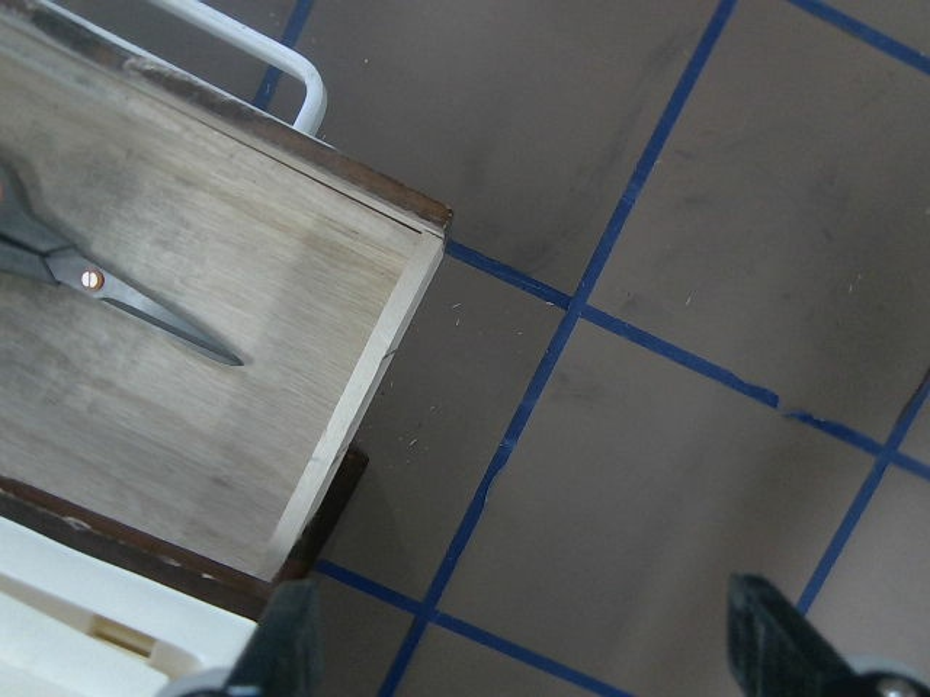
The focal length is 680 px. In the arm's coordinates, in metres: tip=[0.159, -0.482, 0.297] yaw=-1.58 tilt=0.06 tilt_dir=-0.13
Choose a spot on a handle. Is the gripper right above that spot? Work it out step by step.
Handle: pixel (256, 47)
Going straight down, the gripper lands at: (487, 416)
Offset right in the image ≈ -0.100 m
Offset up in the image ≈ 0.185 m
Image right, in the arm's axes = (cos(yaw), sin(yaw)) = (cos(-1.58), sin(-1.58)) = (-0.009, -1.000)
Image up, in the arm's axes = (-sin(yaw), cos(yaw)) = (1.000, -0.009)
Move = offset right * image right + offset up * image up = -0.100 * (-0.009, -1.000) + 0.185 * (1.000, -0.009) = (0.186, 0.098) m
New position = tip + move = (0.159, -0.482) + (0.186, 0.098) = (0.345, -0.384) m
Distance to move = sqrt(0.186^2 + 0.098^2) = 0.210 m
Lined up (within 0.02 m)? 0.210 >= 0.02, so no
